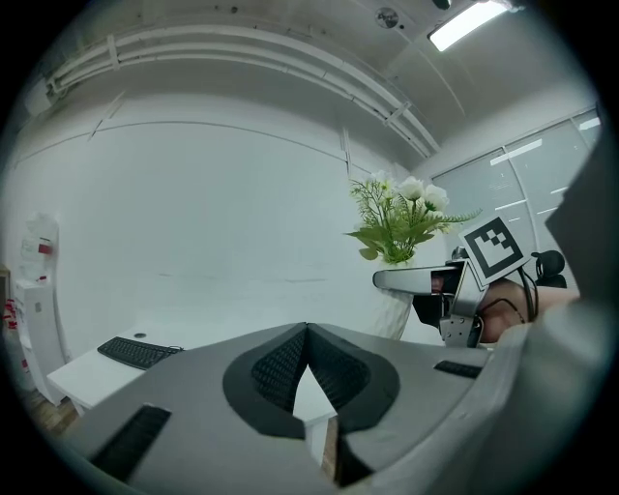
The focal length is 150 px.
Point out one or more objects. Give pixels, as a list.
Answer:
- flowers [400,209]

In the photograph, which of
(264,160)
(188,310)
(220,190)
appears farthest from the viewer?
(264,160)

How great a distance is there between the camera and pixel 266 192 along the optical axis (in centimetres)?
100.5

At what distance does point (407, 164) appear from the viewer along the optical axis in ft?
7.295

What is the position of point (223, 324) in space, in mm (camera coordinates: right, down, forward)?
(-512, 461, 732)

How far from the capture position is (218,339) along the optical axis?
0.696 m

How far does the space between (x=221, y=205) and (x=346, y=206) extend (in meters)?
1.030

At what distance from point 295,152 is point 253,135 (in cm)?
39.8

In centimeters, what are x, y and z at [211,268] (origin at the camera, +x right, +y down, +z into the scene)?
(-59.1, 12.8, 77.0)

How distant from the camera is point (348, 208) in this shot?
4.312ft

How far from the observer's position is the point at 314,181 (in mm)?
1209

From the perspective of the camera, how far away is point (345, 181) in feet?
4.520

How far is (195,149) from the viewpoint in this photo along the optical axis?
2.696ft

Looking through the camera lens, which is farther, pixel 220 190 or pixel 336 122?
pixel 336 122

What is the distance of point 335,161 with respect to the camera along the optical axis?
137.4 centimetres

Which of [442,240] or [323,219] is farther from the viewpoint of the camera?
[442,240]

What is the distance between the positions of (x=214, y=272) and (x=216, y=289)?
0.104m

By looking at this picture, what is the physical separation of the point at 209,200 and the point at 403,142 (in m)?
3.353
